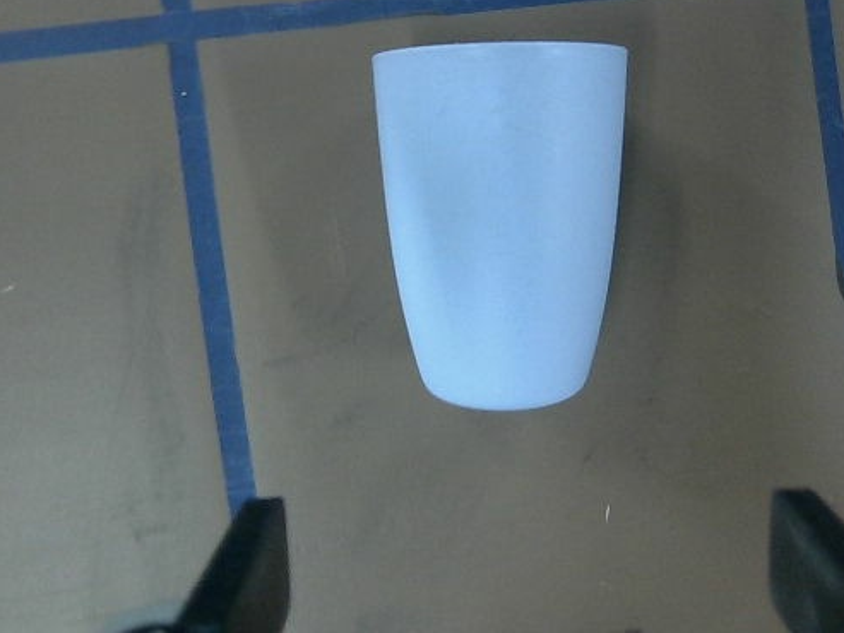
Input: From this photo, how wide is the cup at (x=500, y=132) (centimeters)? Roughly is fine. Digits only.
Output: 7
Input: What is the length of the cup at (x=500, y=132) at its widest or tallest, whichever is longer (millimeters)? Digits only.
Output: 104
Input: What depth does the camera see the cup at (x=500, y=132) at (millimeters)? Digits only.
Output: 214
